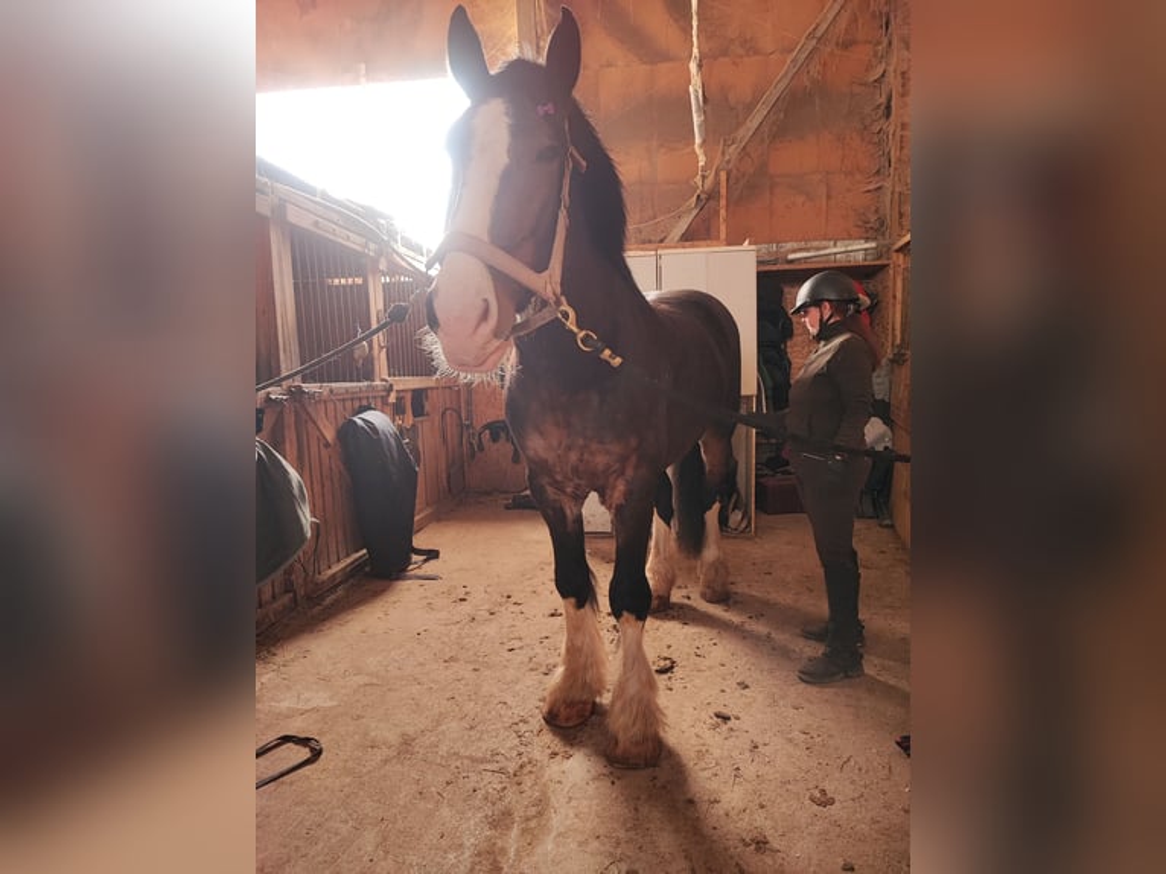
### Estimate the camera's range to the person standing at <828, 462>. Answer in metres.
It's 2.65 m away.

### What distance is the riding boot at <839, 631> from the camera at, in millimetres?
The depth is 2821 mm.

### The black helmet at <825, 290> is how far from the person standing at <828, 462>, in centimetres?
About 74 cm.

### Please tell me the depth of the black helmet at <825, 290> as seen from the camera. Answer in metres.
About 2.85 m.

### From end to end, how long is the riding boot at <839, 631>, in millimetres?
I'd put the riding boot at <839, 631> at 484 mm.

